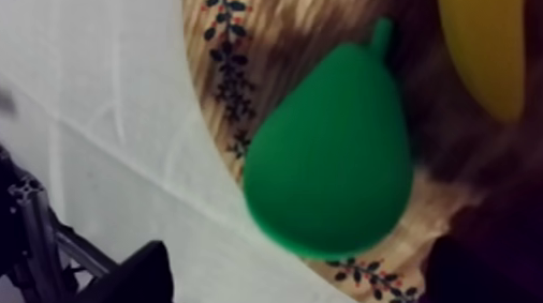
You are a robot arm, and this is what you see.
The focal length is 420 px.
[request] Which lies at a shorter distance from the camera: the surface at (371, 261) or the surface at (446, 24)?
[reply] the surface at (446, 24)
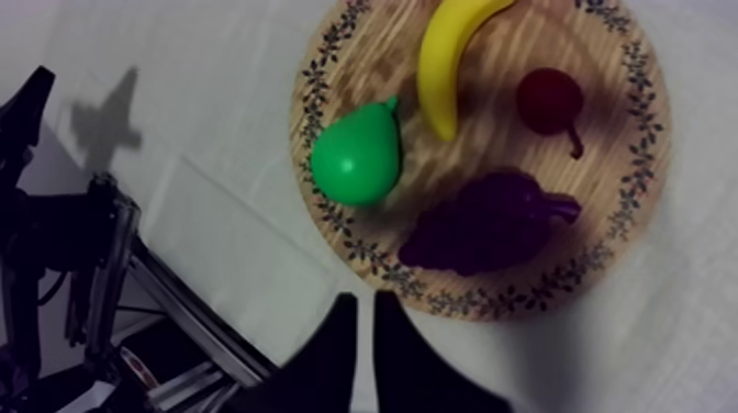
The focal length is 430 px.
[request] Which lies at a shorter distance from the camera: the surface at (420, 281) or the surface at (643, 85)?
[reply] the surface at (643, 85)
